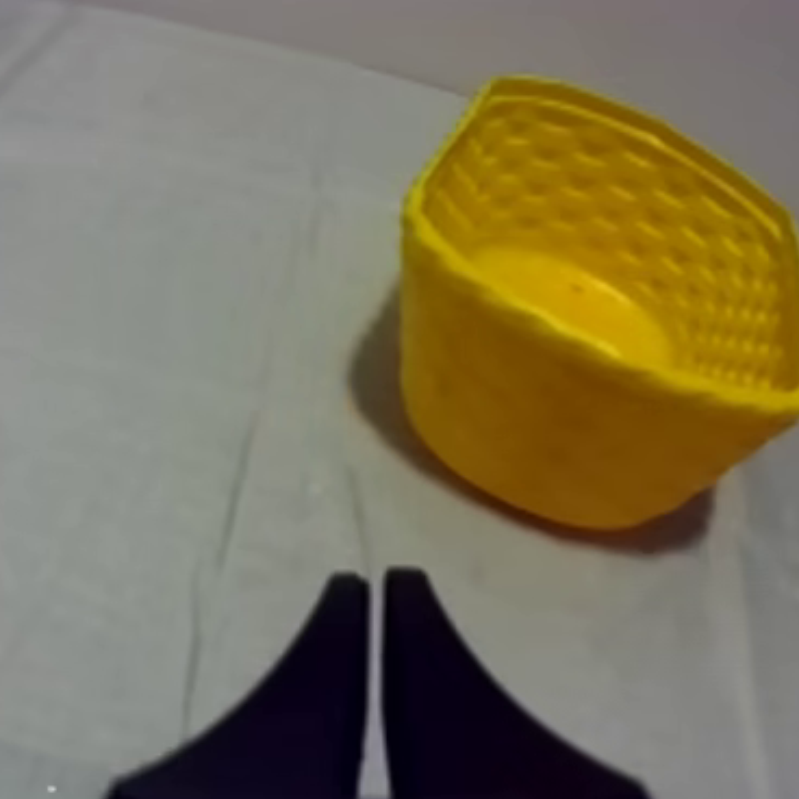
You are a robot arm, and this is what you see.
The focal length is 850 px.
Not the length, the width: how wide is the yellow basket near (611, 361)? Answer in a sentence. From the image, the width of the yellow basket near (611, 361) is estimated at 16.1 cm.
What's the distance to the yellow basket near (611, 361) from the camera position? Answer in a sentence. The distance between the lens and the yellow basket near (611, 361) is 27.3 cm.
